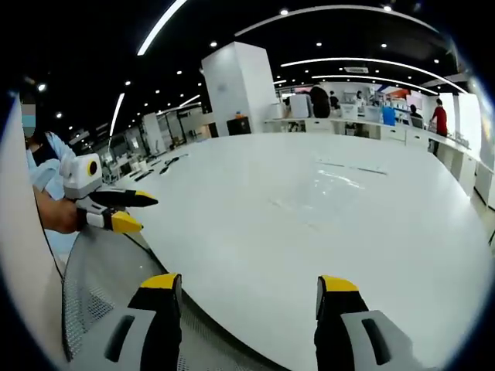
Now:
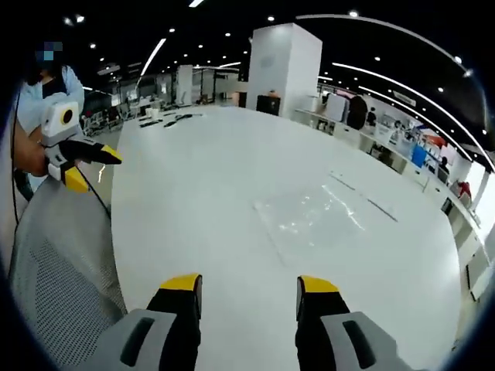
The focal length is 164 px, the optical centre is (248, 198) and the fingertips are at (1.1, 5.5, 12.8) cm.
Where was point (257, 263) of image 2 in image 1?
[298, 237]
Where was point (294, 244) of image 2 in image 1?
[318, 216]
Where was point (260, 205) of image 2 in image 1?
[278, 200]
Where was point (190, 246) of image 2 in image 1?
[240, 249]
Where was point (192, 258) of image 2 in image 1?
[245, 257]
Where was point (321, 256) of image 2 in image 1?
[342, 217]
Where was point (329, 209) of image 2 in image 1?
[333, 185]
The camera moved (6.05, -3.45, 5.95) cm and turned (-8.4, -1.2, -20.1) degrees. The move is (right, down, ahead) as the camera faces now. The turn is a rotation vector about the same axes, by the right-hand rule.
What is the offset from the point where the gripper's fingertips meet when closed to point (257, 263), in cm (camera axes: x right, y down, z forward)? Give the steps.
Match in image 1: (298, 237)
Lens distortion: small
Corrected for the turn = (298, 237) rotated by (8.4, 1.2, 20.1) degrees = (288, 228)
Parallax in y = 228 - 263 = -35 px
Pixels from centre = 228 - 198 = 30 px
Depth = (focal length × move down - pixels from centre × move ahead) / parallax = (164 × (-3.45) - 30 × 5.95) / (-35) = (-565.8 - 178.5) / (-35) = -744.3 / (-35) = 21.3 cm
Right of the camera ≈ 1.2 cm
Down from the camera ≈ 8.9 cm
Offset = (right, down, depth) - fingertips = (1.2, 8.9, 21.3) - (1.1, 5.5, 12.8) = (0.1, 3.4, 8.5) cm
Between the fingers? no
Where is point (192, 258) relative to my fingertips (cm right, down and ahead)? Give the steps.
Match in image 1: (245, 257)
Lens distortion: too large to triangulate
Depth by eye ≈ 21.3 cm
Right of the camera ≈ -8.0 cm
Down from the camera ≈ 8.6 cm
Offset = (right, down, depth) - fingertips = (-8.0, 8.6, 21.3) - (1.1, 5.5, 12.8) = (-9.1, 3.1, 8.5) cm
Between the fingers? no
